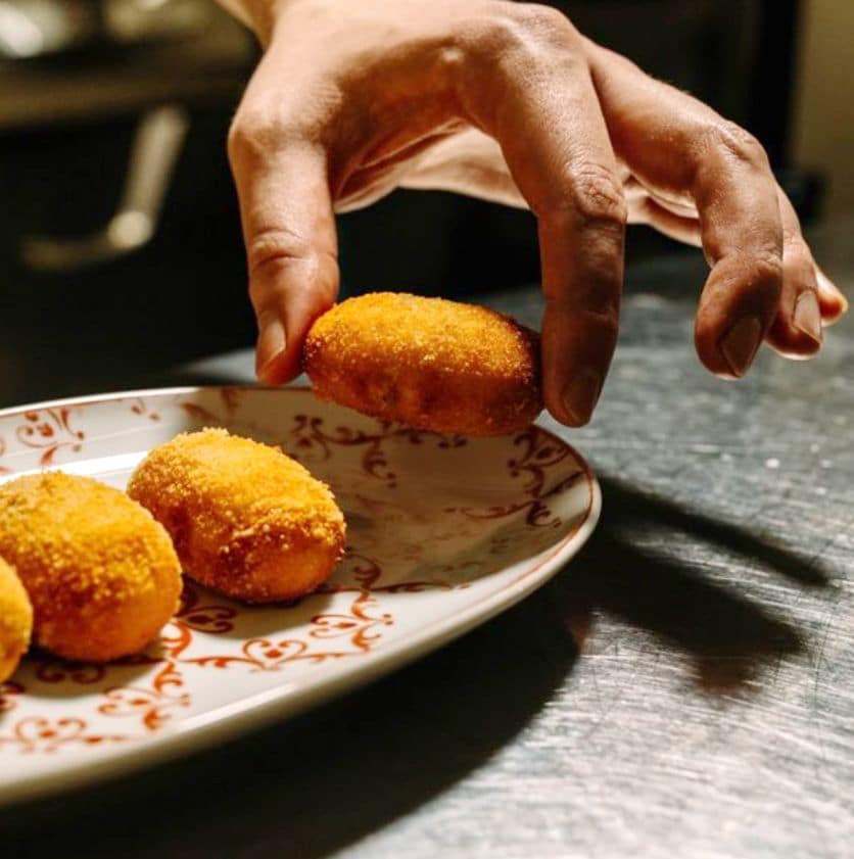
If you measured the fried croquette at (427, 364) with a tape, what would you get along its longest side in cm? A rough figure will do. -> 5
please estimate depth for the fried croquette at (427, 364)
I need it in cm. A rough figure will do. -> 42
